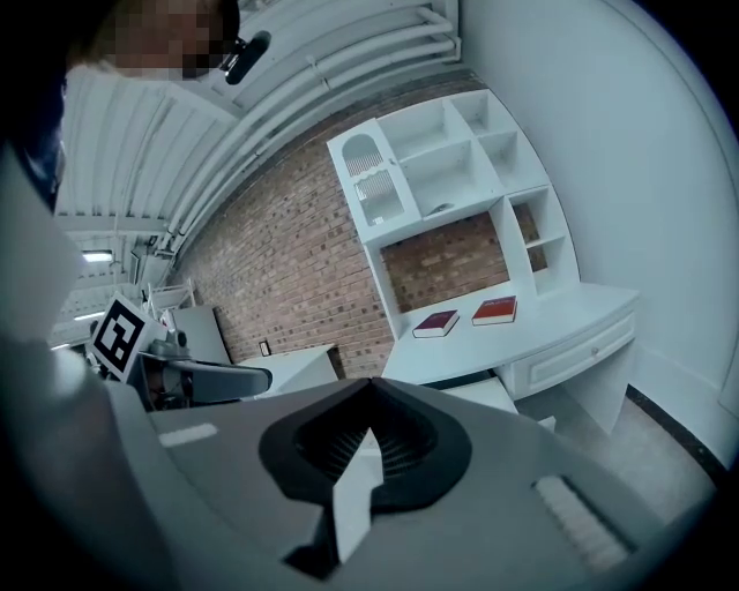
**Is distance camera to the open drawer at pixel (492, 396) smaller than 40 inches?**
yes

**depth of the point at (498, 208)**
28.0 inches

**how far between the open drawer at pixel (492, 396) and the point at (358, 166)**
42.9 inches

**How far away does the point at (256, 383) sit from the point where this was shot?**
5.6 inches

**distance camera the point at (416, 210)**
28.4 inches

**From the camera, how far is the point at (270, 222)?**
52.7 inches

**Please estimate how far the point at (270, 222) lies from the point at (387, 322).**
50.6 inches

